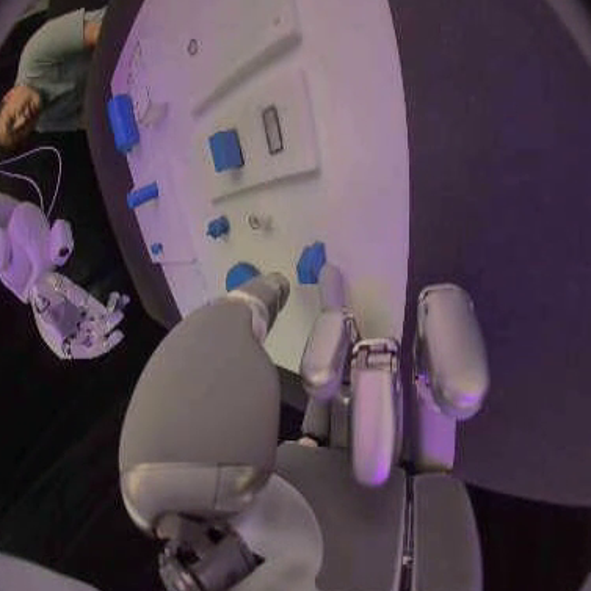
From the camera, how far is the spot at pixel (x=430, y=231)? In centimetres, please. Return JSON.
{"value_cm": 10.5}
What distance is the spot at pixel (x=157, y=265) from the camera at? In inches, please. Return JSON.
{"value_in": 13.7}
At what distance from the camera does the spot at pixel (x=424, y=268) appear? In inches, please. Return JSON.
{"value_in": 4.5}
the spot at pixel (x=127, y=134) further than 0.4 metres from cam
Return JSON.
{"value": false}
